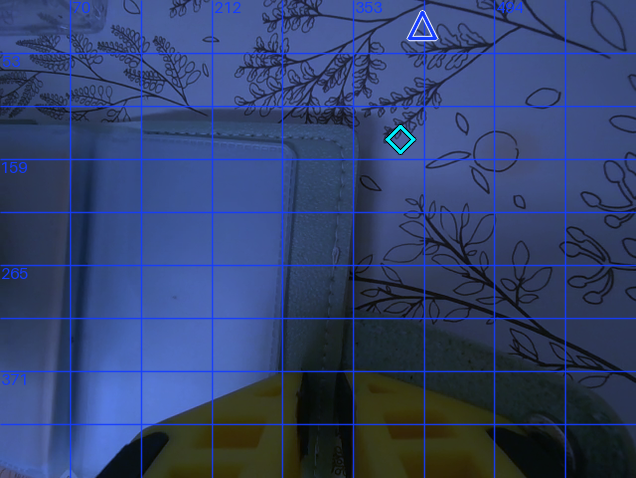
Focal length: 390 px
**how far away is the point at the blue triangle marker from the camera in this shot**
About 86 mm

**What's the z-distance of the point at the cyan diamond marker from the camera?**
About 88 mm

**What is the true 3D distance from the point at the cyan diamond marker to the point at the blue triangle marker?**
About 26 mm

